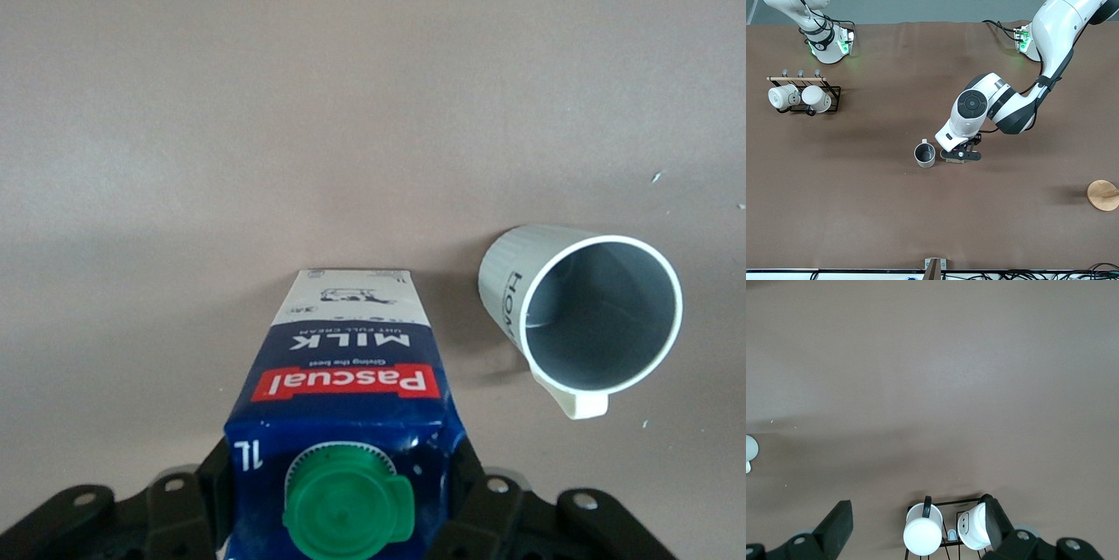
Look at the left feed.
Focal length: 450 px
Teleop here, how wide is the cup at (594, 316) so I can set the jaws, in centimeters?
7.9 cm
When you look at this photo, can you tell me which of the two, the cup at (594, 316) or the milk at (345, 385), is positioned farther away from the camera that took it?
the cup
length the cup at (594, 316) please
Answer in centimeters.
11.1 cm
